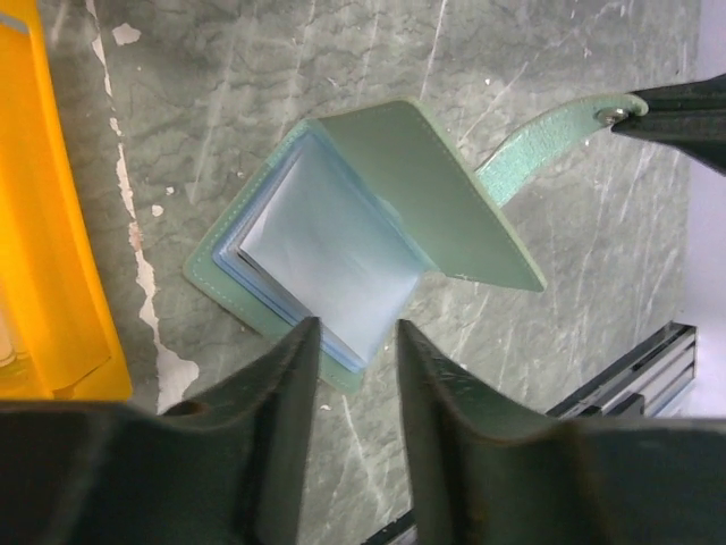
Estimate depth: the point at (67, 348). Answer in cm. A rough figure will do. I'd estimate 11 cm.
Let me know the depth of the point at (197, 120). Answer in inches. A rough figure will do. It's 7 in away.
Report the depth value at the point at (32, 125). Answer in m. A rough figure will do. It's roughly 0.11 m from the lens.
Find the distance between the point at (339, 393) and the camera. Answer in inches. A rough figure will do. It's about 9 in away.
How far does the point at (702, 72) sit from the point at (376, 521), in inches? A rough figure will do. Estimated: 23 in.
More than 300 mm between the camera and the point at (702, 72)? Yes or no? Yes
